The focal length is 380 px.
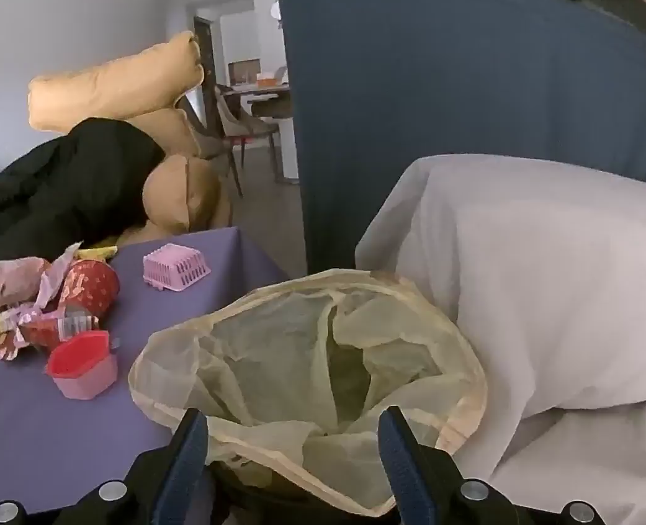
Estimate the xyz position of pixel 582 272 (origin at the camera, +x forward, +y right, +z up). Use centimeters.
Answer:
(27.1, 21.9, 0.1)

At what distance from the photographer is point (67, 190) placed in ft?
2.456

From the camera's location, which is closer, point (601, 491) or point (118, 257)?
point (601, 491)

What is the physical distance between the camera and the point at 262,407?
317 millimetres

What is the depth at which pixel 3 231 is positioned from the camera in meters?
0.642

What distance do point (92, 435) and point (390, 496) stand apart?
226 mm

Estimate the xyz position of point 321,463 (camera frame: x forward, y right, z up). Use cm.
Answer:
(22.2, 0.1, -12.9)

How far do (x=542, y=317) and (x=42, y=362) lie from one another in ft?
1.635

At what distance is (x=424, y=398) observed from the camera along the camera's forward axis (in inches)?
10.08

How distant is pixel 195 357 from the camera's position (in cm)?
29.9

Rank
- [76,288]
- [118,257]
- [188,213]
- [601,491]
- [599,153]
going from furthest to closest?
[188,213], [118,257], [599,153], [76,288], [601,491]

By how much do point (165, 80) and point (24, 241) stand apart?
73.3 cm

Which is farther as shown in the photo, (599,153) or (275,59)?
(275,59)

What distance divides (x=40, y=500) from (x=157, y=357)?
0.151 meters

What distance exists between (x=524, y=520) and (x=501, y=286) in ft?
0.718

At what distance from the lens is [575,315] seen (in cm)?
27.8

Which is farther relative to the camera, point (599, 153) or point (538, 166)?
point (599, 153)

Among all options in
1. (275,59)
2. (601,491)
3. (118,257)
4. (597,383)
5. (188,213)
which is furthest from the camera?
(275,59)

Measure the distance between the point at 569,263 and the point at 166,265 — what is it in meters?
0.422

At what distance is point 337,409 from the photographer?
0.349 meters

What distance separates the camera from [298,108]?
0.497m

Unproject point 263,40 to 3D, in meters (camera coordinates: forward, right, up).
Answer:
(3.893, -0.624, 2.624)

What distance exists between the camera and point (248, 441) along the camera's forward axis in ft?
0.599
